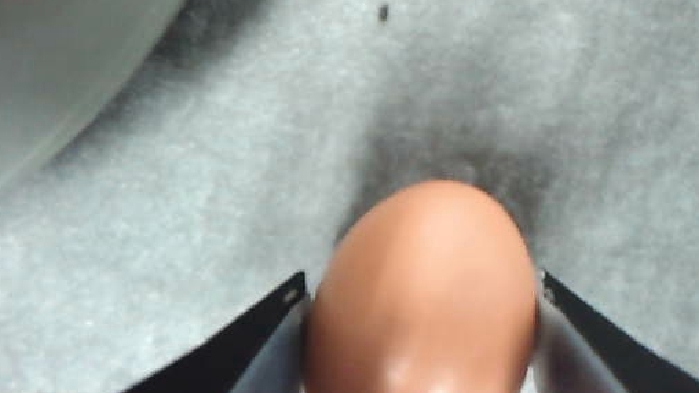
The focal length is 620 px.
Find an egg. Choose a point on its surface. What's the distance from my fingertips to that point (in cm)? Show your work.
Where the fingertips would meet: pixel (418, 287), depth ≈ 13.4 cm
Egg: pixel (423, 320), depth ≈ 10.0 cm
Forward = object depth - fingertip depth = 10.0 - 13.4 = -3.4 cm
Right of the fingertips ≈ 0.1 cm
Down from the fingertips ≈ -0.1 cm
Total distance = √(forward² + right² + down²) = √((-3.4)² + 0.1² + (-0.1)²) = 3.4 cm
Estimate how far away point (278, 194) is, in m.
0.144
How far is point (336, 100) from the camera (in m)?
0.142
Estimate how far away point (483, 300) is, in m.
0.104
